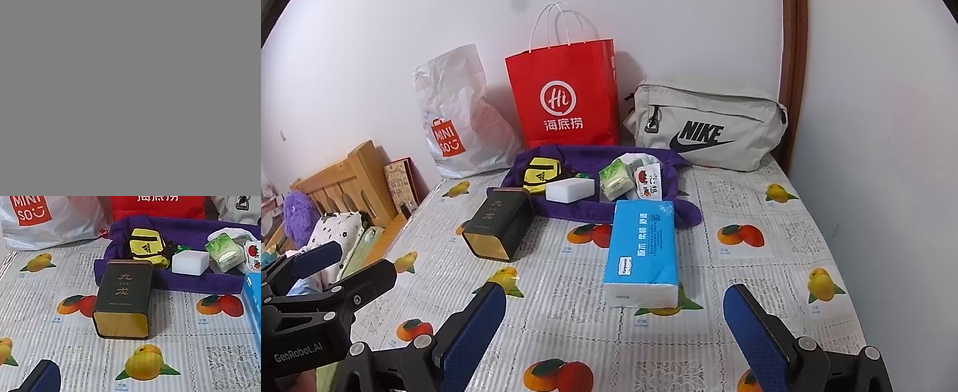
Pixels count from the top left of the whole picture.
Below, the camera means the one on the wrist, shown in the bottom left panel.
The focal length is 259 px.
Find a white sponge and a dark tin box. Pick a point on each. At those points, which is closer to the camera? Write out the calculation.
White sponge: pixel (190, 263), depth: about 42.6 cm
Dark tin box: pixel (124, 299), depth: about 36.4 cm
Comparison: 36.4 < 42.6
Closer to the camera: dark tin box
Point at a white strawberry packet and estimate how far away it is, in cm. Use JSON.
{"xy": [259, 257], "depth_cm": 47.8}
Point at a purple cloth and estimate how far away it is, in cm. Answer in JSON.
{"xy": [202, 284], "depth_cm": 45.4}
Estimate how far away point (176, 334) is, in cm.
39.8
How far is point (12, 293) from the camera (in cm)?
45.8
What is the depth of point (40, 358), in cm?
35.6
